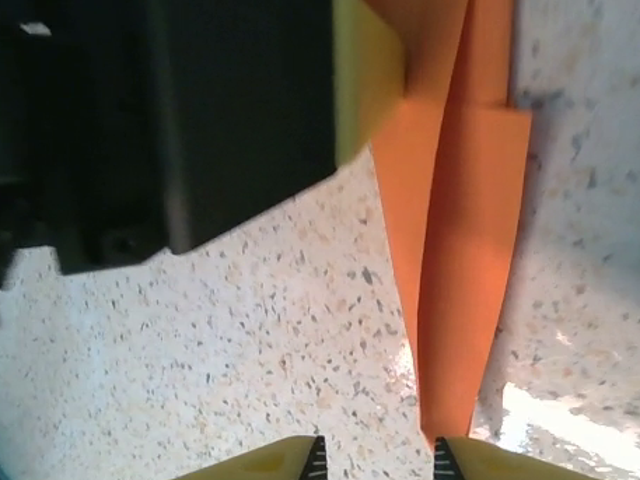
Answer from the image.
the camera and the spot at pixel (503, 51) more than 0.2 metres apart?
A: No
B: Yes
A: No
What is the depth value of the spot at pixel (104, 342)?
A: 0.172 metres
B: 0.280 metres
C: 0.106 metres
B: 0.280 metres
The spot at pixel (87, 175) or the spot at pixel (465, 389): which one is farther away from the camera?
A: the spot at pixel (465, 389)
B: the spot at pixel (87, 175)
A: the spot at pixel (465, 389)
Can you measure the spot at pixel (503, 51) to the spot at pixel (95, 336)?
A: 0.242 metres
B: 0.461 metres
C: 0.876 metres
A: 0.242 metres
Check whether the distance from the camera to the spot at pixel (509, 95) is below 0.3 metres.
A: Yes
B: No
A: Yes
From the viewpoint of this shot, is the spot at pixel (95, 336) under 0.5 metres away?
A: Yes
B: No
A: Yes
